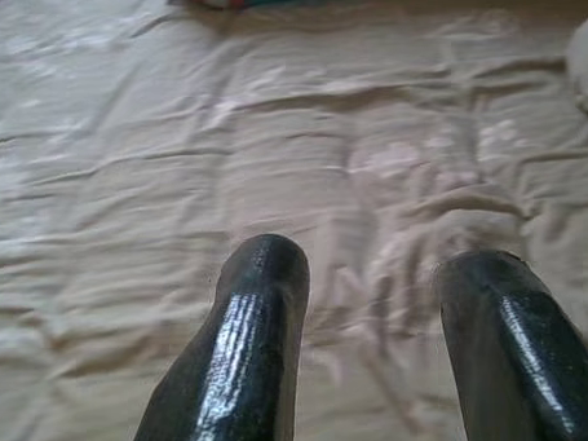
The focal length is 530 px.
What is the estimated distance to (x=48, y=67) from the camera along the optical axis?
784 millimetres

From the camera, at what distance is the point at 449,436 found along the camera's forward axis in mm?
331

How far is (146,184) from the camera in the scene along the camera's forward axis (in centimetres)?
57.1

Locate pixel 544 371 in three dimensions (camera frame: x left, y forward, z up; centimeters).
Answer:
(-3.0, 6.0, -1.8)

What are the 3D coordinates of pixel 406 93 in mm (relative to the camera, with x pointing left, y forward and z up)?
(-140, 645, 158)

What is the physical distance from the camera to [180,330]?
1.393 feet

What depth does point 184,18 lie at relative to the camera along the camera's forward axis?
0.852 meters

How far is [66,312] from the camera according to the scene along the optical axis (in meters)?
0.454

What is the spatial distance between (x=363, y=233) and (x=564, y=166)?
0.230 m

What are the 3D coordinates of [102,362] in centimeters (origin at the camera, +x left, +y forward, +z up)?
(14.8, 41.1, -11.1)

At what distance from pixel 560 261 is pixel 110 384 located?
14.97 inches

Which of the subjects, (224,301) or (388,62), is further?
(388,62)

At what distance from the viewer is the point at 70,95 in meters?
0.723

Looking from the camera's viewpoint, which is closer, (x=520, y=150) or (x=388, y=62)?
(x=520, y=150)

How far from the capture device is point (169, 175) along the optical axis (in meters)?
0.578

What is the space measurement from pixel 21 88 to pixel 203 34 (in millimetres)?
265

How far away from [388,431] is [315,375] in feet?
0.217

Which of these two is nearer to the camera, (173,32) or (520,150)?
(520,150)

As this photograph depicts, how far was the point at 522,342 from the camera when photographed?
65 millimetres

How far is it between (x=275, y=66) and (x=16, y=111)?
34.2 cm

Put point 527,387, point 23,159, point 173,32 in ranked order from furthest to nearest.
1. point 173,32
2. point 23,159
3. point 527,387

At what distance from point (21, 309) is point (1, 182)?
0.200 meters

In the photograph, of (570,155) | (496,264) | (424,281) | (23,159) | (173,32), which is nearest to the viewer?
(496,264)
